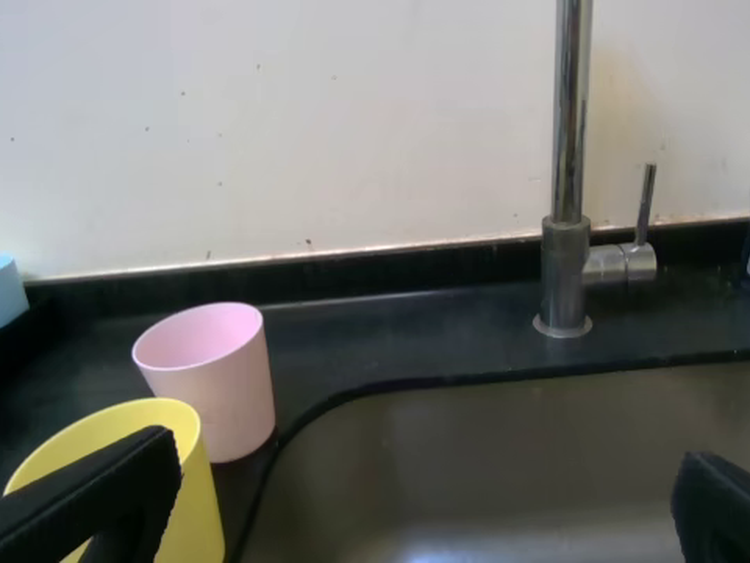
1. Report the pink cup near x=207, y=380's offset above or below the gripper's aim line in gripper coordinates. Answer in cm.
11.0 down
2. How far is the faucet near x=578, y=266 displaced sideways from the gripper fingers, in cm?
11.2 right
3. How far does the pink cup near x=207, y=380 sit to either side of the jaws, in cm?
12.9 left
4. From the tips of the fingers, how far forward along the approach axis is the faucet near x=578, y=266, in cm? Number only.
28.7
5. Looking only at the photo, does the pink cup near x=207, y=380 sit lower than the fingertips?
no
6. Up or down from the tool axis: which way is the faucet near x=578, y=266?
down
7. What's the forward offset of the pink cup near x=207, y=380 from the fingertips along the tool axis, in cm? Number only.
16.1
